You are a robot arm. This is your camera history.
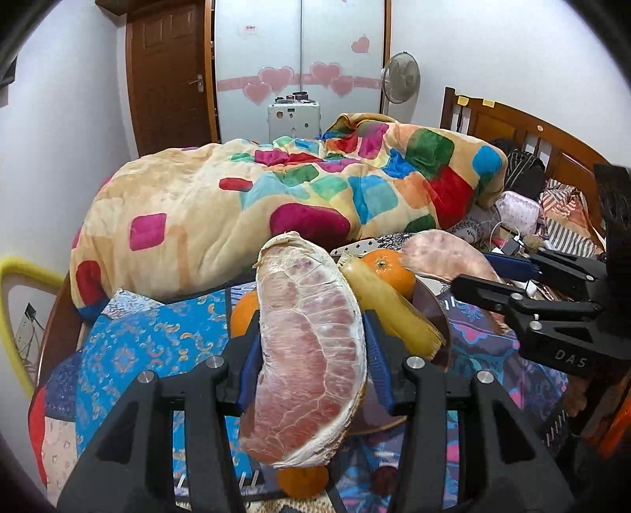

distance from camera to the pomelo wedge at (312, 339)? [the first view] roughly 10.0 centimeters
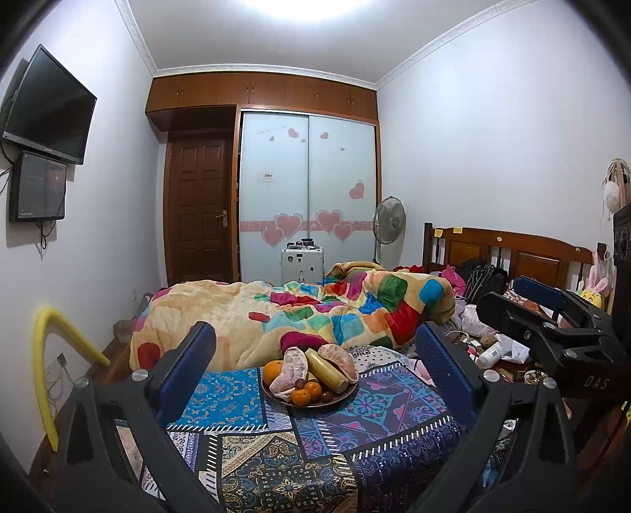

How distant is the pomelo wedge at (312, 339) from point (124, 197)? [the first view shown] roughly 61.5 centimeters
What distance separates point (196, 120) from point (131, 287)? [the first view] roughly 226.2 centimeters
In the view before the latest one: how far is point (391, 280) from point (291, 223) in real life roughly 24.0 centimeters
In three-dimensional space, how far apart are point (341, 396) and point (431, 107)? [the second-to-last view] roughly 196.5 centimeters
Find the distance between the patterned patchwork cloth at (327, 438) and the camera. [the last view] roughly 29.9 centimeters
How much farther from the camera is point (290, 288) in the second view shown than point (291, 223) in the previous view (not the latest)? 95.2 centimeters
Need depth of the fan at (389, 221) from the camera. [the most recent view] roughly 205.3 centimeters
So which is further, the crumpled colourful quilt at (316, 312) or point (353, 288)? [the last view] point (353, 288)
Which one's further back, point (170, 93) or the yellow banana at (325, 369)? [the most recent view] point (170, 93)
